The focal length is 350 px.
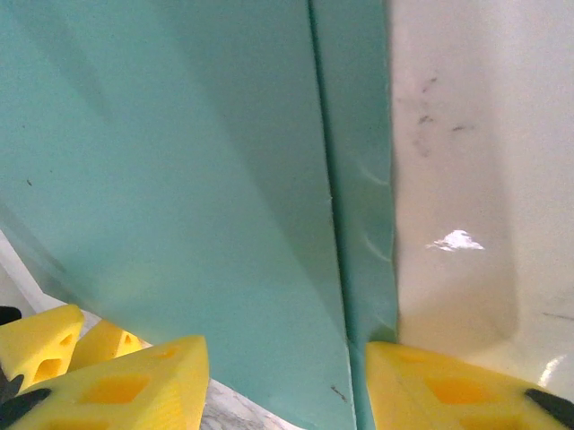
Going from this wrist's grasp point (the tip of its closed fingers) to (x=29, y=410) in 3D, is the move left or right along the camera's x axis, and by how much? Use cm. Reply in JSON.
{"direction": "left", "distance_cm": 4.3}

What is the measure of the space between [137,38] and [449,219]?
0.273 feet

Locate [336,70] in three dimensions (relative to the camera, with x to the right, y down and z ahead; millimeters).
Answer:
(9, -26, 62)

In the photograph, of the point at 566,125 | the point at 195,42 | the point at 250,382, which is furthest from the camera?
the point at 250,382

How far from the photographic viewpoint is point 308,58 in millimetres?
64

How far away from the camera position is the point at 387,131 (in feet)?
0.201

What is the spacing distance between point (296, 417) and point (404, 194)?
0.117m

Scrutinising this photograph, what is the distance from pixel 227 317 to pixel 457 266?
9.1cm

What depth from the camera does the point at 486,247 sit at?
0.061 m

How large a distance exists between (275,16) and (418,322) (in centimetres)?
6.9

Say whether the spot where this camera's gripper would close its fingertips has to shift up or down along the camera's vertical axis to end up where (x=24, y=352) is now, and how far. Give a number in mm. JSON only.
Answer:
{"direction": "down", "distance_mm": 27}

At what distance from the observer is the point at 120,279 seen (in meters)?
0.181

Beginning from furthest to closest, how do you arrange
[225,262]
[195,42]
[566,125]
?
[225,262], [195,42], [566,125]

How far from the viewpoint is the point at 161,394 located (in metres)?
0.063

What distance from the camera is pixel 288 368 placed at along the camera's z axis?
12.6 centimetres

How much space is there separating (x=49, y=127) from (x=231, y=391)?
0.142 m

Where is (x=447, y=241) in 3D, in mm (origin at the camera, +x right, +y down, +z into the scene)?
(30, 4, 65)

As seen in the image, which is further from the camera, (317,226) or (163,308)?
(163,308)

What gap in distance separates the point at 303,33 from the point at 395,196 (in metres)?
0.034

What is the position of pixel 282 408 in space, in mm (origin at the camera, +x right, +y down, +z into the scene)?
(-2, 79, 146)

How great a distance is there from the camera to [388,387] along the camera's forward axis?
0.075 meters

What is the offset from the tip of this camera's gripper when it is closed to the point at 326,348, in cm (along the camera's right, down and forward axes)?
(1.1, 0.3, 1.2)

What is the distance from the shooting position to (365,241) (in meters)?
0.078

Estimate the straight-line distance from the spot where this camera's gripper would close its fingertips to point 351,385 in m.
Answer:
0.029

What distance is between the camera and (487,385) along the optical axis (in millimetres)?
66

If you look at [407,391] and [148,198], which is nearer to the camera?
[407,391]
